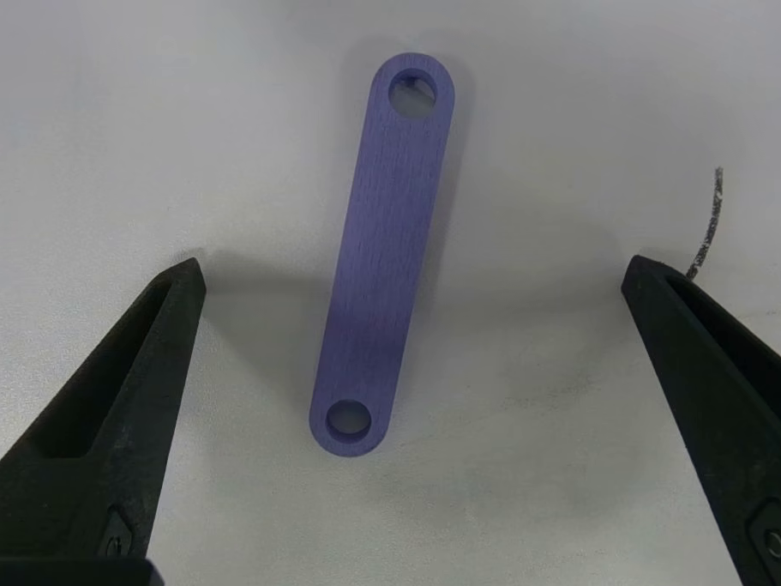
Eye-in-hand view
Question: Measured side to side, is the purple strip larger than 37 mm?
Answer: no

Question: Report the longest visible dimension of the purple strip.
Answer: 88 mm

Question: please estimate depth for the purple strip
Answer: 117 mm

